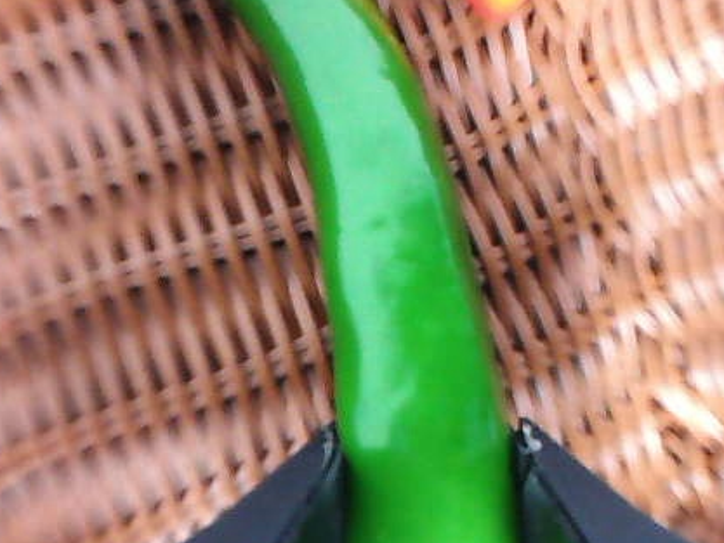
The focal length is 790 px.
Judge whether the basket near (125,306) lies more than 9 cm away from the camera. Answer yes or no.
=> yes
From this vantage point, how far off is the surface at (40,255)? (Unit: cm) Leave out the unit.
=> 15.7
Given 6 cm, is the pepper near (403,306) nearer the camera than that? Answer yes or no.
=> no
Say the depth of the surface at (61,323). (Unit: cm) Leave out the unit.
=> 15.8
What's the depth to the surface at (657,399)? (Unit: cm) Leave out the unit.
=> 15.9
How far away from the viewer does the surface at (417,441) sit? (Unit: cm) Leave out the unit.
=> 11.6
